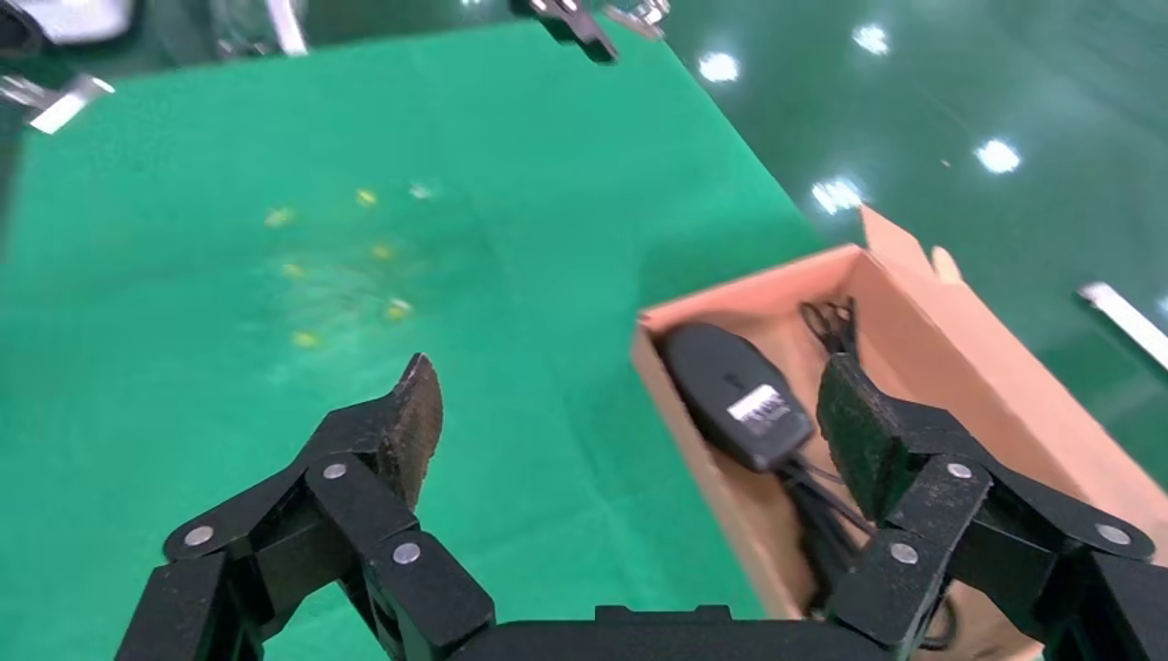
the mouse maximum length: 0.100 m.
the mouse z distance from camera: 0.346 m.
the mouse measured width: 0.057 m.
